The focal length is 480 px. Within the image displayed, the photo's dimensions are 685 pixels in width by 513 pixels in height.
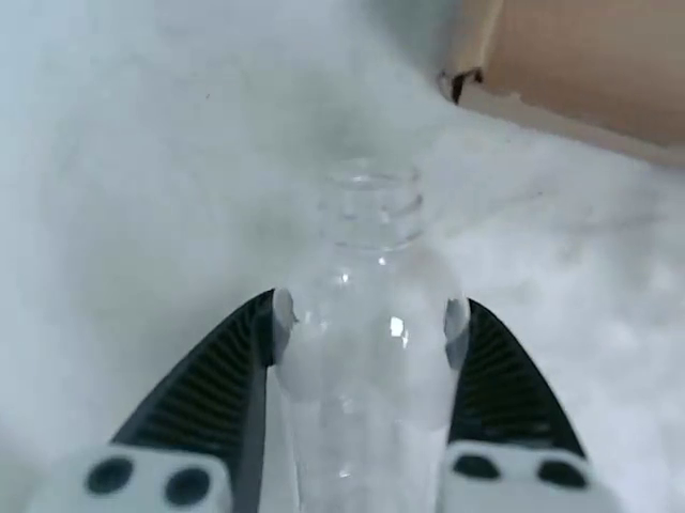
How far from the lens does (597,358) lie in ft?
0.511

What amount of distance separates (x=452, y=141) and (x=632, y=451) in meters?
0.118

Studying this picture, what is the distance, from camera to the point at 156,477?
73 millimetres

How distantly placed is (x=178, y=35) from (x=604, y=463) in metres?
0.198

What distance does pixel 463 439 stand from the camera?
85 mm

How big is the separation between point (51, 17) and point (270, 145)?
0.280 ft

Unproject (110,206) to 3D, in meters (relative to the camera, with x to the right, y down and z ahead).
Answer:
(-0.085, -0.018, 0.171)

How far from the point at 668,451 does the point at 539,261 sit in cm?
7.7

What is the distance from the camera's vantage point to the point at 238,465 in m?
0.082

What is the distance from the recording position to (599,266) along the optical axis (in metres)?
0.151

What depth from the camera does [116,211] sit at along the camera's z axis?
17.1 cm

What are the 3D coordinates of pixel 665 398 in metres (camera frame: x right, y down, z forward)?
(0.100, 0.045, 0.155)

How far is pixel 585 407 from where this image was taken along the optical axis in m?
0.159

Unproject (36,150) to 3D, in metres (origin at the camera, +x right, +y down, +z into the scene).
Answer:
(-0.111, -0.038, 0.170)

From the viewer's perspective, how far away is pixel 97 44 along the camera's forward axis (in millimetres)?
161

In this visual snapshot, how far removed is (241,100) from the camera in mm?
157

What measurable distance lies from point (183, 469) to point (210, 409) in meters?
0.019

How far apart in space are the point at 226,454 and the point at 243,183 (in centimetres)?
9.9
